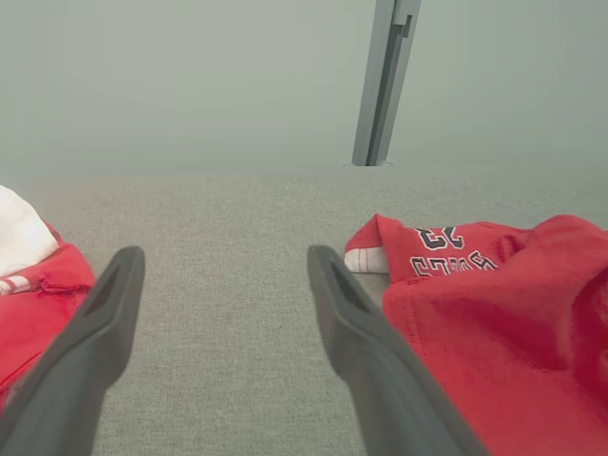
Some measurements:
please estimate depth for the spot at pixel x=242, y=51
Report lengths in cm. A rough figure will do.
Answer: approx. 67 cm
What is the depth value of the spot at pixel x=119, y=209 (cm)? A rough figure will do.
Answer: approx. 38 cm
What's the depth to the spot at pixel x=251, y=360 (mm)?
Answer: approx. 248 mm
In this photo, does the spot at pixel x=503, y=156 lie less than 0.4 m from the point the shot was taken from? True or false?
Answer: false
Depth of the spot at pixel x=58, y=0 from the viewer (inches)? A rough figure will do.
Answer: approx. 23 in
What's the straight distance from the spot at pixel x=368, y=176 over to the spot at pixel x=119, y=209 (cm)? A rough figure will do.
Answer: approx. 27 cm
